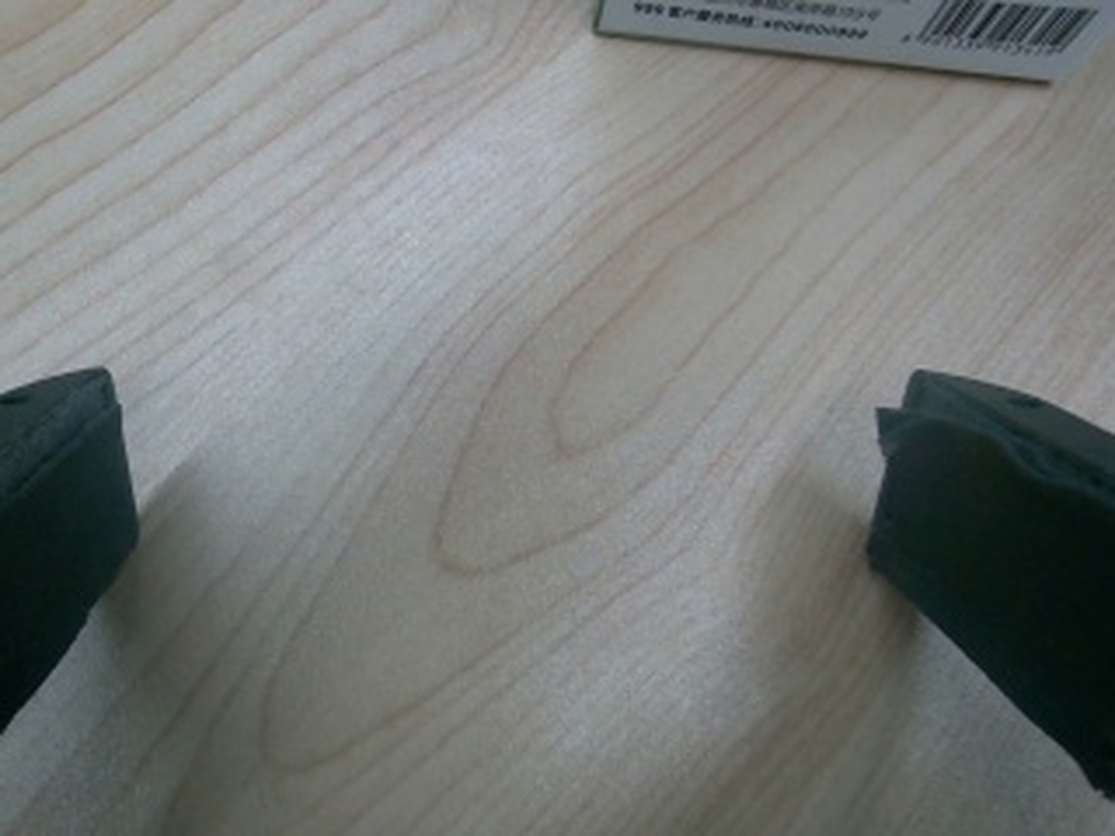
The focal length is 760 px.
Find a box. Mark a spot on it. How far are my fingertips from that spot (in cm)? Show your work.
Where the fingertips would meet: at (483, 385), depth ≈ 10.8 cm
Box: at (1033, 40), depth ≈ 11.9 cm
Ahead = object depth - fingertip depth = 11.9 - 10.8 = 1.1 cm
Right of the fingertips ≈ 8.8 cm
Down from the fingertips ≈ -5.5 cm
Straight-line distance = √(ahead² + right² + down²) = √(1.1² + 8.8² + (-5.5)²) = 10.4 cm
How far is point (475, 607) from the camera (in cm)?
9.4
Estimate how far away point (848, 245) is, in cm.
11.4
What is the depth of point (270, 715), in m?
0.09
